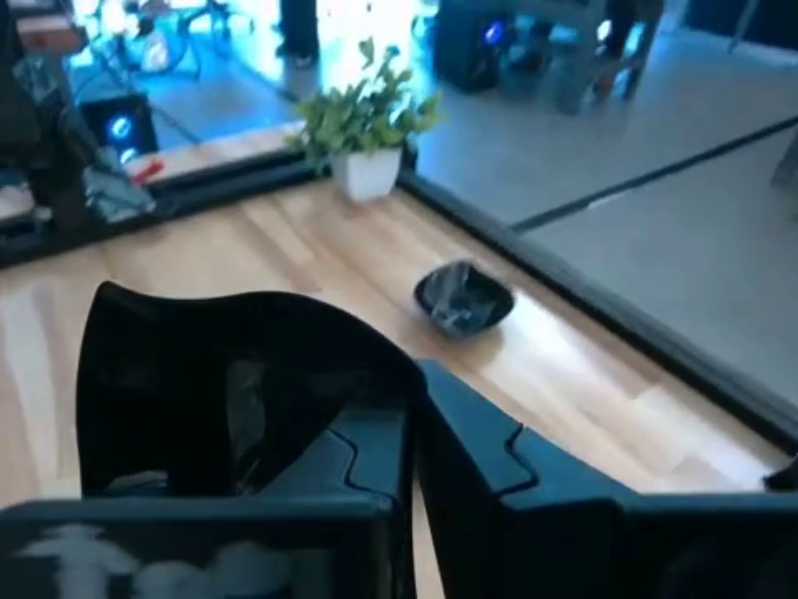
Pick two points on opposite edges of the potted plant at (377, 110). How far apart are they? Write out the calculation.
Actual size ~ 14.0 cm
Opposite edges: (329, 165), (412, 72)
Apparent size = sqrt((412 - 329)**2 + (165 - 72)**2) = 125 px
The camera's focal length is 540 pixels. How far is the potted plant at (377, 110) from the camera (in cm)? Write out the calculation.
Depth = focal length * actual size / apparent size = 540 * 14.0 / 125 = 60.5 cm
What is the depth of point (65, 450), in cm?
37.7
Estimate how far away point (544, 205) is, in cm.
240.5
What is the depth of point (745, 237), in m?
2.228
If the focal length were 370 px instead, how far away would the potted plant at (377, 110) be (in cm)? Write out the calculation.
Depth = focal length * actual size / apparent size = 370 * 14.0 / 125 = 41.4 cm
